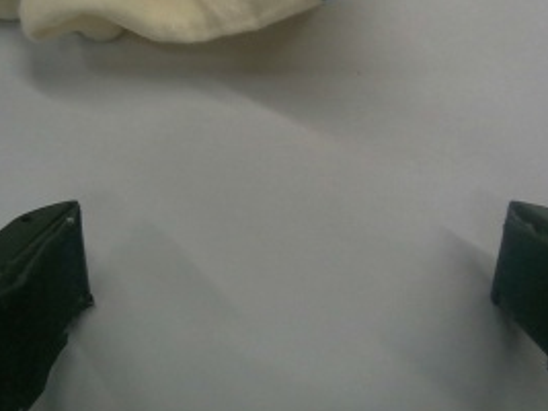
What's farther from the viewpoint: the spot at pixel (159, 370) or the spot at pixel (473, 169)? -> the spot at pixel (473, 169)
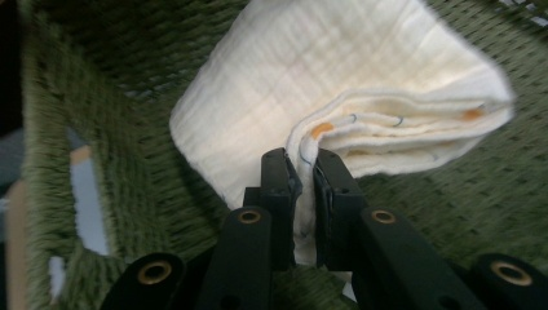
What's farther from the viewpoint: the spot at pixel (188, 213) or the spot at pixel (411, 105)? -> the spot at pixel (188, 213)
